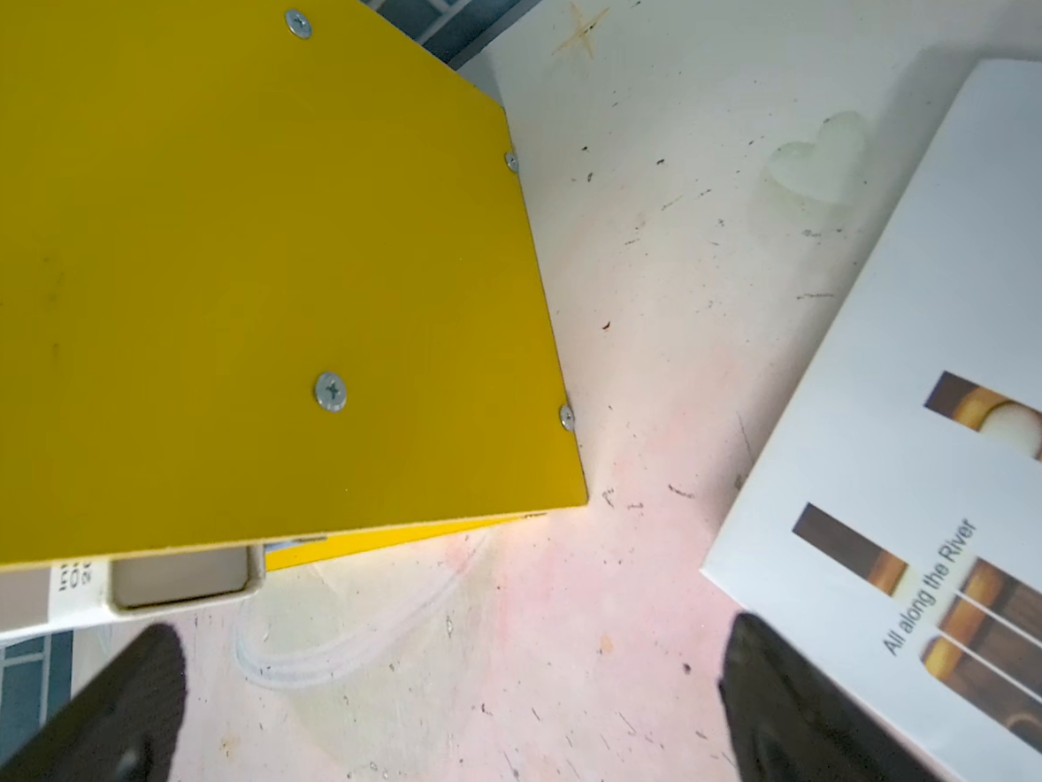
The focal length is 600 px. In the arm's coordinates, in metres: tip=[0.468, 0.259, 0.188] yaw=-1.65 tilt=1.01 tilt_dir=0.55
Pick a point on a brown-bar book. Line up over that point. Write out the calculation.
Brown-bar book: at (1013, 321)
Going straight down, the gripper lands at: (740, 571)
Error right in the image ≈ 0.079 m
Error up in the image ≈ 0.063 m
Image right, in the arm's axes = (cos(yaw), sin(yaw)) = (cos(-1.65), sin(-1.65)) = (-0.079, -0.997)
Image up, in the arm's axes = (-sin(yaw), cos(yaw)) = (0.997, -0.079)
Move = error right * image right + error up * image up = 0.079 * (-0.079, -0.997) + 0.063 * (0.997, -0.079) = (0.057, -0.084) m
Goal = tip + move = (0.468, 0.259) + (0.057, -0.084) = (0.525, 0.175) m
Distance to move = sqrt(0.057^2 + (-0.084)^2) = 0.102 m
Lined up already (within 0.02 m)? 0.102 >= 0.02, so no
